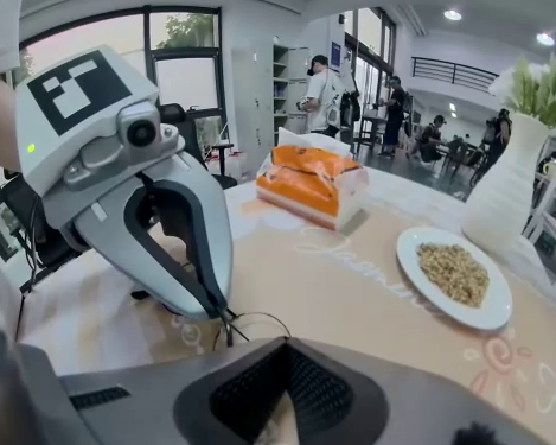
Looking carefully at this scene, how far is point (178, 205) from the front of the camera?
0.12 meters

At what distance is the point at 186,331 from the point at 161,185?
4.21 inches

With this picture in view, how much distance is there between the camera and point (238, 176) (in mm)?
2331

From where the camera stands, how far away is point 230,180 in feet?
4.69

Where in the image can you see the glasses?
(253, 317)

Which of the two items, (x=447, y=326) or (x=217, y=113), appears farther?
(x=217, y=113)

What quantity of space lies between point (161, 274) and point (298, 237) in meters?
0.15

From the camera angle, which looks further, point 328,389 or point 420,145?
point 420,145

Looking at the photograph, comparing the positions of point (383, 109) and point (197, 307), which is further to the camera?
point (383, 109)

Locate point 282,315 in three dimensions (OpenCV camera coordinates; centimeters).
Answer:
(0.3, 7.1, 12.4)

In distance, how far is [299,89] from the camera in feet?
6.77

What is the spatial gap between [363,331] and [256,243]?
5.53 inches

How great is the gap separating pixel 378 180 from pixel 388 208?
15.1 cm

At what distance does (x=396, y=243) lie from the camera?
19.0 cm

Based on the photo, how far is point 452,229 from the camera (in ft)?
0.71

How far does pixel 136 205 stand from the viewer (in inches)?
3.79

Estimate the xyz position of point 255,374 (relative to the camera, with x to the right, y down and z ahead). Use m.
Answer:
(-0.011, 0.066, 0.062)

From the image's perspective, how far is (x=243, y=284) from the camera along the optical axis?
0.501 feet
